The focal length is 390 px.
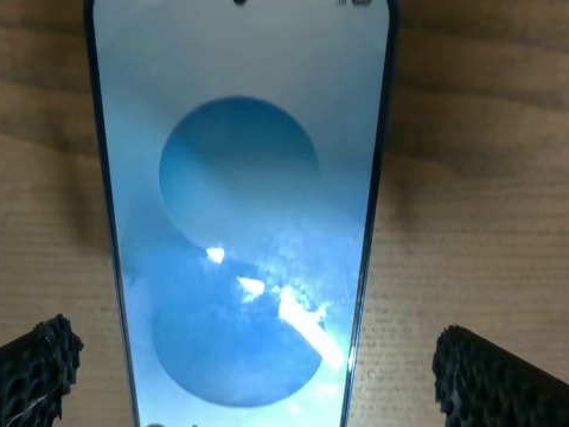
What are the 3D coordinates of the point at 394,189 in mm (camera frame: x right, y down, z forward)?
(32, -7, 116)

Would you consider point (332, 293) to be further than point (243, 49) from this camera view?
Yes

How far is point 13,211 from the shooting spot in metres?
0.11

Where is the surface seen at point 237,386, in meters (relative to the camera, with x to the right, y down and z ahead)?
(-0.016, 0.057, 0.127)

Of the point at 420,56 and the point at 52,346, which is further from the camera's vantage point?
the point at 420,56

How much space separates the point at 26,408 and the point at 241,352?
6.2 cm

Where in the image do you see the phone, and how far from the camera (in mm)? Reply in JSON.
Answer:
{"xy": [242, 178], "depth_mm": 103}

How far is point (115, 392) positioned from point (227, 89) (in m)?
0.11

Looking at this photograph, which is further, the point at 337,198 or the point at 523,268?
the point at 523,268

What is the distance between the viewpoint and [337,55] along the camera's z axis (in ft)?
0.31

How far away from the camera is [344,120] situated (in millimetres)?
99

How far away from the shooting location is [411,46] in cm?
10.3

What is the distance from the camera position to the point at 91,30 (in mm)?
89

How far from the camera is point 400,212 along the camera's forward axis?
4.67 inches

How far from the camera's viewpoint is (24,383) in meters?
0.07

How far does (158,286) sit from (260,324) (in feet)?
0.11

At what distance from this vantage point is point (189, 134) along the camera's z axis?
0.10 m

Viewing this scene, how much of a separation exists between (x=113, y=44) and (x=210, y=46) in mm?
24
